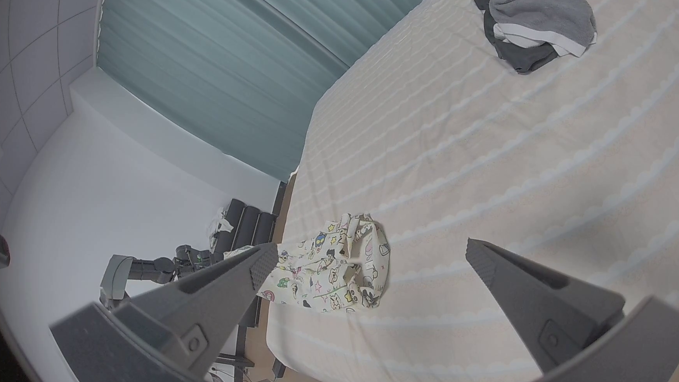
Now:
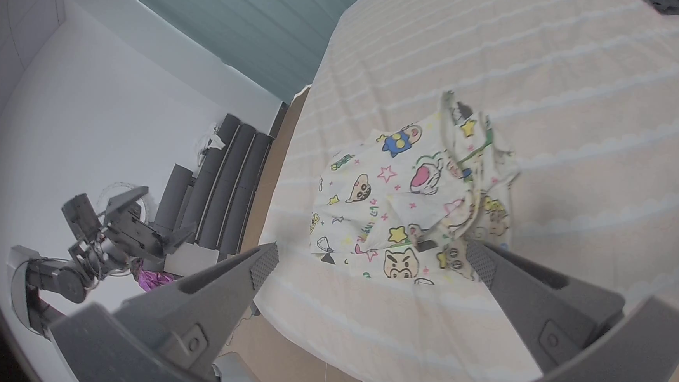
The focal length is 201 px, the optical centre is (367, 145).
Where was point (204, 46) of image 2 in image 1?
[204, 140]
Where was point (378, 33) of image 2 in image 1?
[335, 134]
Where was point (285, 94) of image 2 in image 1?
[282, 174]
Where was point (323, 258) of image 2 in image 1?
[306, 306]
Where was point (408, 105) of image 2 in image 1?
[347, 200]
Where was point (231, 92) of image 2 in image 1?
[233, 179]
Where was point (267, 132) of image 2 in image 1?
[270, 211]
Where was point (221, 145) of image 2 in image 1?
[229, 228]
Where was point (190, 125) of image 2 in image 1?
[200, 211]
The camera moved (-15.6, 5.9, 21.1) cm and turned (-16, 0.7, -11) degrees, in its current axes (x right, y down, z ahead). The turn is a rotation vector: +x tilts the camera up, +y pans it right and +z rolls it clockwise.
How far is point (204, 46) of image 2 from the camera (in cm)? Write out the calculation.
Same point in image 1: (204, 140)
Lens distortion: too large to triangulate
Depth by eye ≈ 151.1 cm
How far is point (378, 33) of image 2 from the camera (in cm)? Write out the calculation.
Same point in image 1: (335, 134)
Lens distortion: too large to triangulate
Depth by eye ≈ 62.1 cm
